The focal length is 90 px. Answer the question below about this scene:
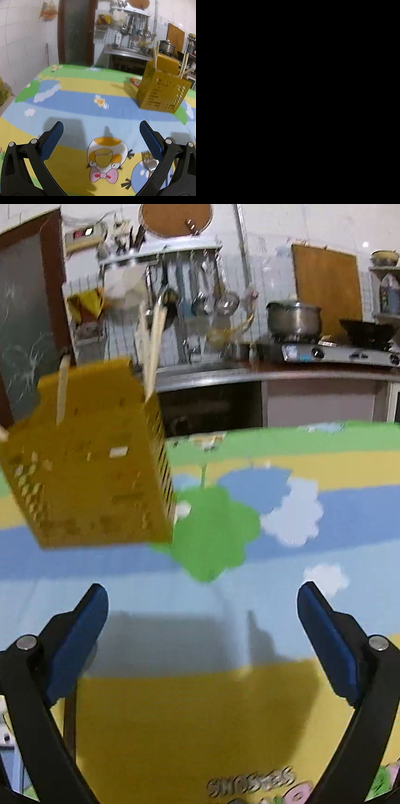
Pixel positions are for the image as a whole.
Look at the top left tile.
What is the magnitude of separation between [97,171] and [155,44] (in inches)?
66.55

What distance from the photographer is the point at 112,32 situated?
112.6cm

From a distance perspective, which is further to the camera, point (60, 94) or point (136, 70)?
point (136, 70)

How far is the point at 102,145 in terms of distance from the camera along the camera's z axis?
177 mm

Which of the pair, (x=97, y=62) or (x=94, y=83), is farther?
(x=97, y=62)

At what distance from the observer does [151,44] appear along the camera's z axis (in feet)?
3.73

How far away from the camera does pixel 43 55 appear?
1.32m

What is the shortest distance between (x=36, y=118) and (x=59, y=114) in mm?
70

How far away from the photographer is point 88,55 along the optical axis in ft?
4.66

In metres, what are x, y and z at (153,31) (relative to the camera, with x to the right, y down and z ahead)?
(0.870, -1.046, 0.984)

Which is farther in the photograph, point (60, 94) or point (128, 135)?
point (60, 94)

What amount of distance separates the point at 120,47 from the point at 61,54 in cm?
100.9

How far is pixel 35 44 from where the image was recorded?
102.1 centimetres

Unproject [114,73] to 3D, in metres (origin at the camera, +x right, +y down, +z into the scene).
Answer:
(0.081, -0.117, 0.436)

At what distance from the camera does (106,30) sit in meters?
1.01

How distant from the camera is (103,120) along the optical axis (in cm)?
22.8

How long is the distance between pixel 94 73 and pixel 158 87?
0.29 metres

